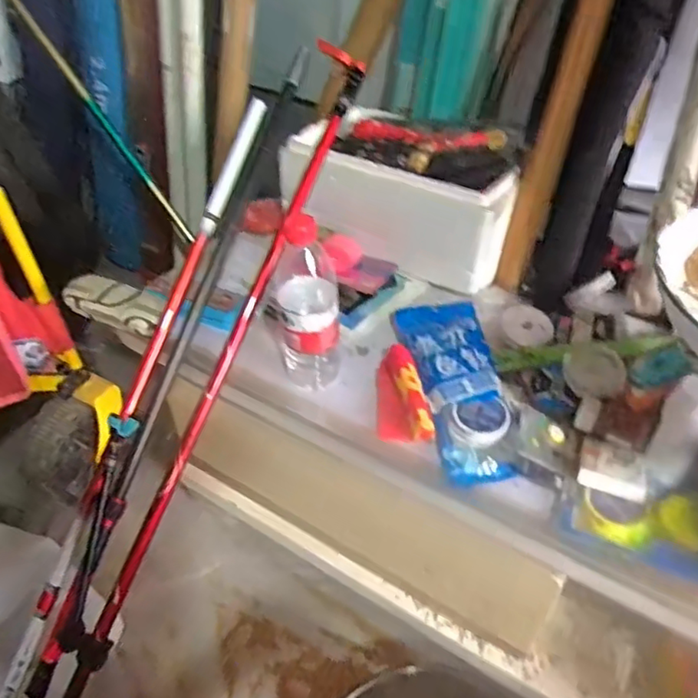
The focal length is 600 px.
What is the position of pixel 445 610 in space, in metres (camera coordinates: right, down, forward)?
(0.131, 0.355, 0.818)

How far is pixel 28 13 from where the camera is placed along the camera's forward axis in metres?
1.095

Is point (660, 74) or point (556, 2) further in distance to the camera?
point (556, 2)

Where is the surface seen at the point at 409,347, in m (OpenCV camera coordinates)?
(0.071, -0.001, 0.702)

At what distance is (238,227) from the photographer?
2.477 feet

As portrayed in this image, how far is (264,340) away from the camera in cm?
76.0

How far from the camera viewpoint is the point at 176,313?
2.406 feet

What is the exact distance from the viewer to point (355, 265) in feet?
2.614

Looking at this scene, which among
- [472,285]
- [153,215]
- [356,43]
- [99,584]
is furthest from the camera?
[153,215]

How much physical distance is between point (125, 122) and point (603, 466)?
1.204 metres

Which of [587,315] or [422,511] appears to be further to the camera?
[422,511]

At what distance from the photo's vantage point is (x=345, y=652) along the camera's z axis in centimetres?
87.1

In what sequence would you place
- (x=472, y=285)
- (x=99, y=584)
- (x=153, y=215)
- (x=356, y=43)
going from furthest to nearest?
1. (x=153, y=215)
2. (x=356, y=43)
3. (x=472, y=285)
4. (x=99, y=584)

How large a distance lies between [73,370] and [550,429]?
0.724 meters

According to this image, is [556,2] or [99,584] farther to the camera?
[556,2]

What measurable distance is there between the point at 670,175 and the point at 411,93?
0.510m

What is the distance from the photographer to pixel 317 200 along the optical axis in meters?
0.792

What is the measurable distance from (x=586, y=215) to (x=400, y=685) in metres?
0.653

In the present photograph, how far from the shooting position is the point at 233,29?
107.7 centimetres

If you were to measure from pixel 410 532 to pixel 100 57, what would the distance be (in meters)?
1.126

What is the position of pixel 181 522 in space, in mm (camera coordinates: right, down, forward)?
(-298, 309, 1070)

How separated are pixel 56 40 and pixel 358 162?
2.519ft

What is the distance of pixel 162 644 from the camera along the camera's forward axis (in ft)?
3.324
